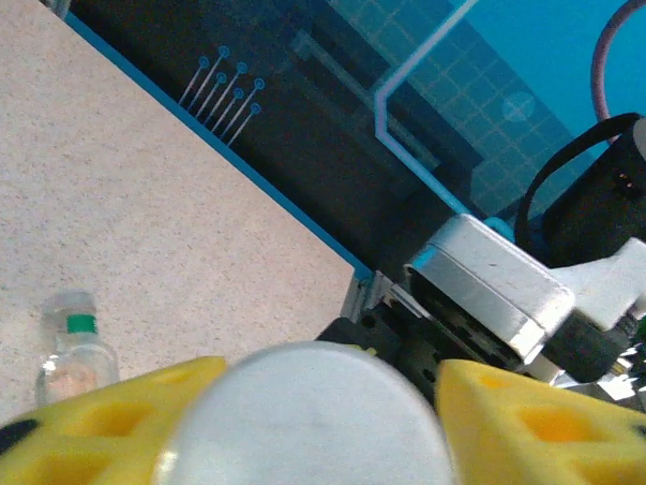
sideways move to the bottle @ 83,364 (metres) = left by 0.22
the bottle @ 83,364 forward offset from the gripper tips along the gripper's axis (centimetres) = 20
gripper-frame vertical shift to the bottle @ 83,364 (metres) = down by 0.20
